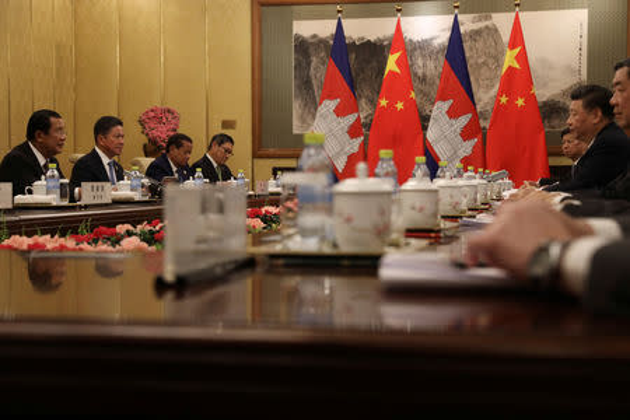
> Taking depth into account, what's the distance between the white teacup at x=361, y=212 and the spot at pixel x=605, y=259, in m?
0.53m
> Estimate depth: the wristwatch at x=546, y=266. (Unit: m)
1.26m
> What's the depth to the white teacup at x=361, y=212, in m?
1.63m
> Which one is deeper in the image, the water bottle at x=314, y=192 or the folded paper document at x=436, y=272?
the water bottle
